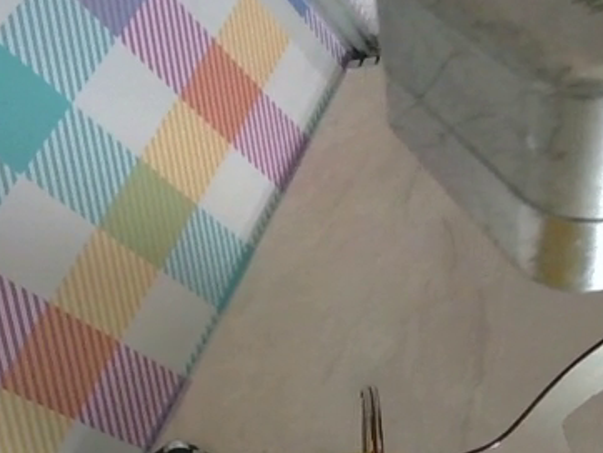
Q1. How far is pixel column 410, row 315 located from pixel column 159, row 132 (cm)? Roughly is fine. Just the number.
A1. 35

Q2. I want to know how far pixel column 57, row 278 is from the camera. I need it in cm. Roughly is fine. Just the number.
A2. 66

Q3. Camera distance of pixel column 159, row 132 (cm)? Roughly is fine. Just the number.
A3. 74

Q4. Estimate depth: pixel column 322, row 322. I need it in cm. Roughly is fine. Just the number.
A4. 66

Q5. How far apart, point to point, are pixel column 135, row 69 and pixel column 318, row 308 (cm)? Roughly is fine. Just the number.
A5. 32

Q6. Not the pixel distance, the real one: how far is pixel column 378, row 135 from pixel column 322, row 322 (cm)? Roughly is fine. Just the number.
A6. 25

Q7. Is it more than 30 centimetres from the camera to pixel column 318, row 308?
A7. Yes.

